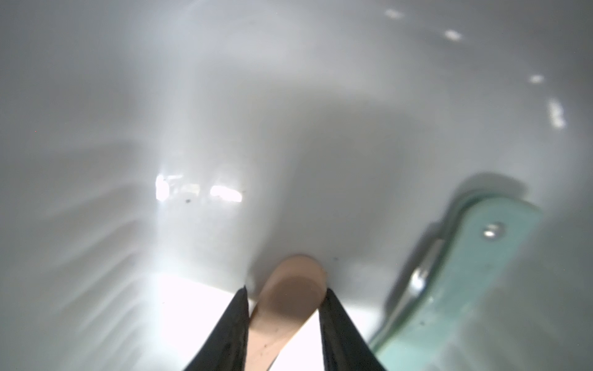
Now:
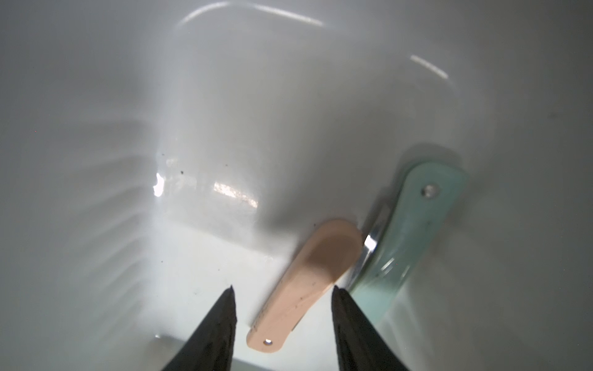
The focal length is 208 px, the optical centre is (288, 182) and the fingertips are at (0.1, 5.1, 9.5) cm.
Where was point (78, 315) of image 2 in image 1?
out of view
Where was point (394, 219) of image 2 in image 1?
[450, 263]
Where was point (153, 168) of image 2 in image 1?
[151, 194]
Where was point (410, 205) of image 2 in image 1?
[467, 246]
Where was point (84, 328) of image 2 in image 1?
out of view
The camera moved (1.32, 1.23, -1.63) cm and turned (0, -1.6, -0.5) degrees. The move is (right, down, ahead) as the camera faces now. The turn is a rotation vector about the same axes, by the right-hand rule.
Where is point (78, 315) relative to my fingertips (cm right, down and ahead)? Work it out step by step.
Match in image 1: out of view, so can't triangulate
Depth ≈ 9.2 cm
Right of the camera ≈ -9.3 cm
Down from the camera ≈ 5.5 cm
Offset = (right, down, depth) - fingertips = (-9.3, 5.5, 9.2) - (0.1, 5.1, 9.5) = (-9.4, 0.4, -0.3) cm
Between the fingers? no
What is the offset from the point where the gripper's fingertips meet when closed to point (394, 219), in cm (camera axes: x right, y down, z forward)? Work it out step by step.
Match in image 1: (450, 263)
Lens distortion: small
Without the rotation = (450, 263) rotated by (0, 1.6, 0.5) degrees = (459, 266)
Shift in x = 459 - 394 = 65 px
Pixels from centre = 459 - 288 = 171 px
Depth = (focal length * move right - pixels from centre * move ahead) / shift = (208 * 1.32 - 171 * (-1.63)) / 65 = (274.56 - (-278.73)) / 65 = 553.29 / 65 = 8.5 cm
Right of the camera = (x - centre x) * depth / focal length = (394 - 288) * 8.5 / 208 = 4.3 cm
Down from the camera = (y - centre y) * depth / focal length = (219 - 182) * 8.5 / 208 = 1.5 cm
Offset = (right, down, depth) - fingertips = (4.3, 1.5, 8.5) - (0.1, 5.1, 9.5) = (4.2, -3.6, -1.0) cm
Between the fingers? no
